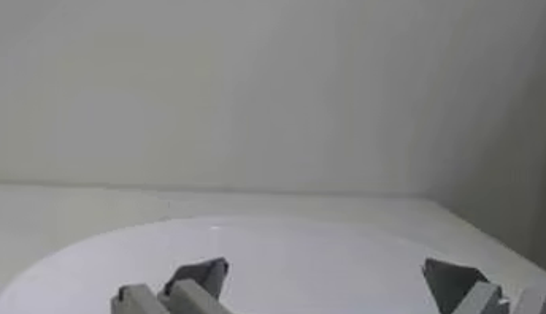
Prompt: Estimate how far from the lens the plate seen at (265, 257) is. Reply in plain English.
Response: The range from the camera to the plate seen at (265, 257) is 0.450 meters.

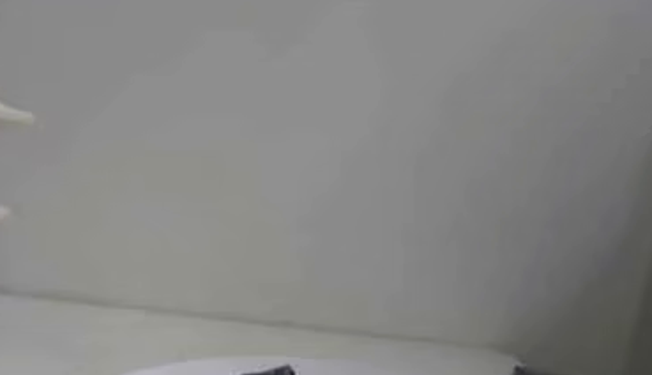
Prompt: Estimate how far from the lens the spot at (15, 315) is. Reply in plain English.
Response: The range from the camera to the spot at (15, 315) is 0.593 meters.

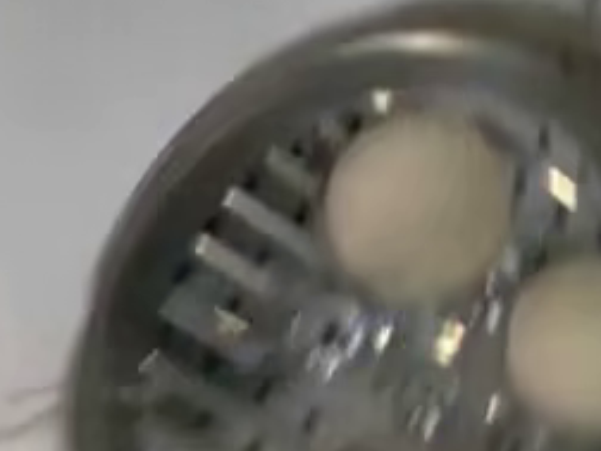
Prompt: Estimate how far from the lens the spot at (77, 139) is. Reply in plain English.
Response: The range from the camera to the spot at (77, 139) is 0.452 meters.

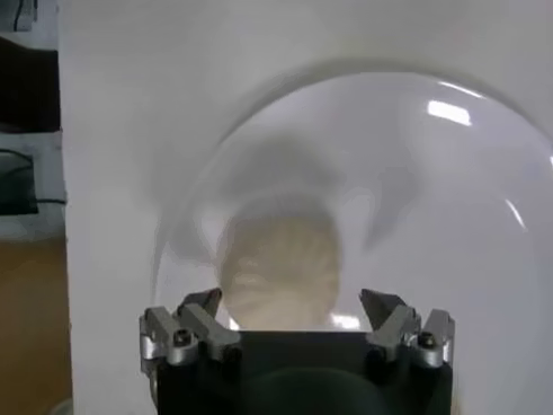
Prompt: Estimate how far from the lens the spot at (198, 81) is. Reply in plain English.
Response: The range from the camera to the spot at (198, 81) is 0.266 meters.

